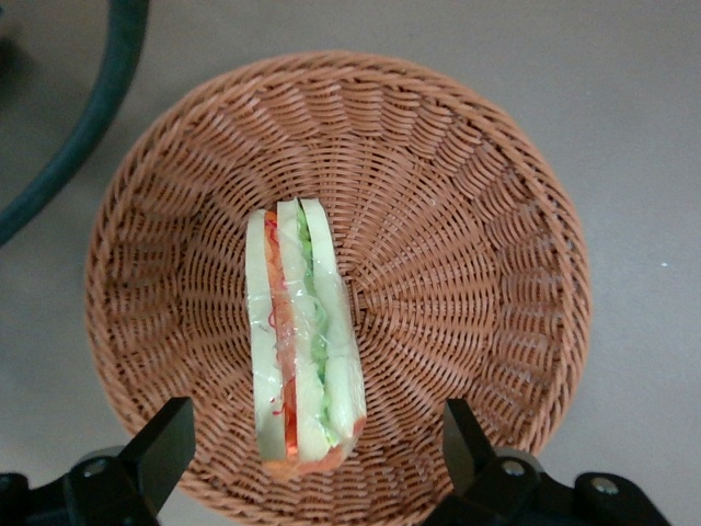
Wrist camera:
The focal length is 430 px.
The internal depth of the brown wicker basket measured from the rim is 42 millimeters.
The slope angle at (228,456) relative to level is 55°.
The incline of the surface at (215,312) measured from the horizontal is 1°.
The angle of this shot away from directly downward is 8°.
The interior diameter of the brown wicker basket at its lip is 269 millimeters.
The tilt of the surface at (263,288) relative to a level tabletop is 41°.
